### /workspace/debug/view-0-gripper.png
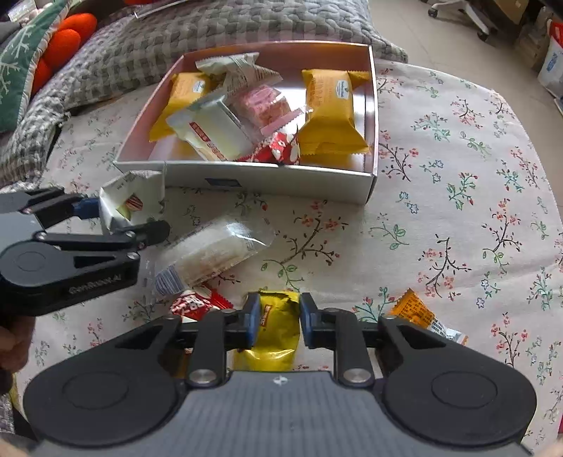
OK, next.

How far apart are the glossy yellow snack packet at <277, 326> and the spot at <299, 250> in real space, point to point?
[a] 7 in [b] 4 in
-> b
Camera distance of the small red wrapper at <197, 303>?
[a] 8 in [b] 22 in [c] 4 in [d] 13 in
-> a
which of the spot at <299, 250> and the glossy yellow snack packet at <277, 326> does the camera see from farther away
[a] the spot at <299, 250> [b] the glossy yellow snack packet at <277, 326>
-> a
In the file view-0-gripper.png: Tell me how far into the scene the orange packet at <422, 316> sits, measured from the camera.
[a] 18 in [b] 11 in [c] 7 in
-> c
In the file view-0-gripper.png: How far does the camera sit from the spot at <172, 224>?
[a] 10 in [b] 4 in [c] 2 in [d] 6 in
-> a
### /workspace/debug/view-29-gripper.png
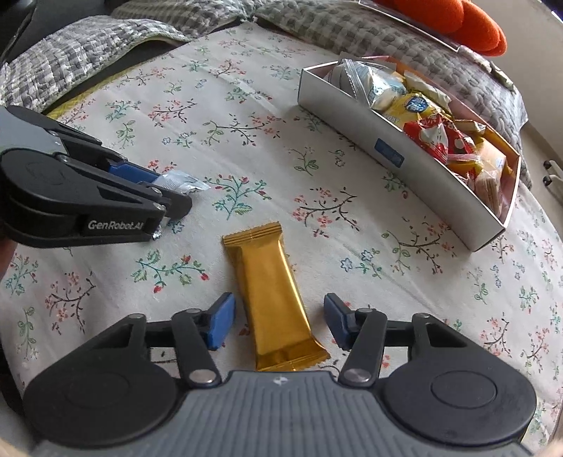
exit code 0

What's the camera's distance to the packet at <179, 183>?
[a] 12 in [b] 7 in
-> b
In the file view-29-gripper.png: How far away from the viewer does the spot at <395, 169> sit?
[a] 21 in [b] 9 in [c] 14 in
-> b
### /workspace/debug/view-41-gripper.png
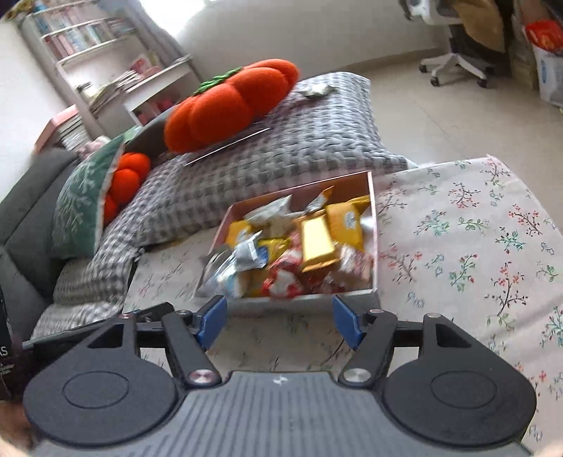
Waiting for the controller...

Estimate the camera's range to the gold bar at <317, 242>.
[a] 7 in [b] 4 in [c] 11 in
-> c
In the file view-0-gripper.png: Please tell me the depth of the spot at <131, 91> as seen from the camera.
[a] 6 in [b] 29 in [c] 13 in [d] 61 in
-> c
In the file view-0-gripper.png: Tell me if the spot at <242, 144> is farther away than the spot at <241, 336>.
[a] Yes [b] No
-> a
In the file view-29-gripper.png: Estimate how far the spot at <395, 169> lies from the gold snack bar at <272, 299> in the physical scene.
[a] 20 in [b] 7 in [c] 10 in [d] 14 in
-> b
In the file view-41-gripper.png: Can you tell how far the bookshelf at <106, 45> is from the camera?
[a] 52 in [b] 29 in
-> a
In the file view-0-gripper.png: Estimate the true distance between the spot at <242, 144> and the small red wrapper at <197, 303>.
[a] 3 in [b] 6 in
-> b
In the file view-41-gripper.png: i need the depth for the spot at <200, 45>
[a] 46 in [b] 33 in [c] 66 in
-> c
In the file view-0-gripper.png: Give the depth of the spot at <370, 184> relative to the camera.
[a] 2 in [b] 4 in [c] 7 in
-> c
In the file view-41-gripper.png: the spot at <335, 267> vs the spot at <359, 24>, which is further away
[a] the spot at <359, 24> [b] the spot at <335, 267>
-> a
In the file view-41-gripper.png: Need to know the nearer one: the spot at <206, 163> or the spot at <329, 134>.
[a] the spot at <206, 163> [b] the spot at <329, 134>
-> b
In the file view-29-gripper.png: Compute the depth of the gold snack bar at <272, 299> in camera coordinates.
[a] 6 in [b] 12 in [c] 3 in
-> a
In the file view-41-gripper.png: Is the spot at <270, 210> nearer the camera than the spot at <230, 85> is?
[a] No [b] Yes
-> b
